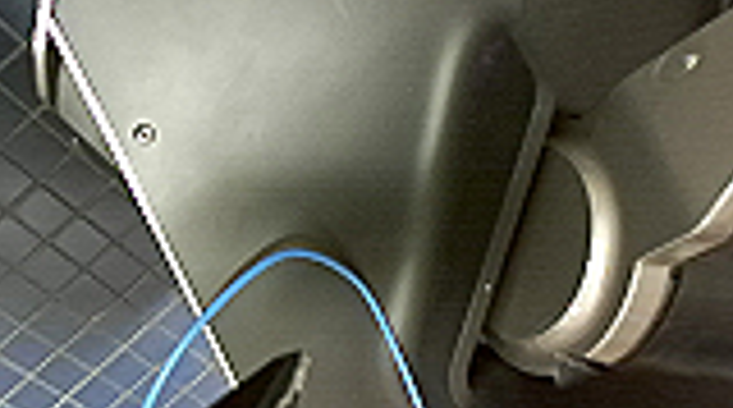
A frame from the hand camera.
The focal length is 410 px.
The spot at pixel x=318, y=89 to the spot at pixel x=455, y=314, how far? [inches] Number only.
5.6

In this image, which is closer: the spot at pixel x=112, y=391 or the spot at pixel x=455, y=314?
spot at pixel x=455, y=314

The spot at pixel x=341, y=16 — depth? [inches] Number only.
8.2

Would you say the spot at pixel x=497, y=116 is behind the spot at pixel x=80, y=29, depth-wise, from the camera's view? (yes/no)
yes

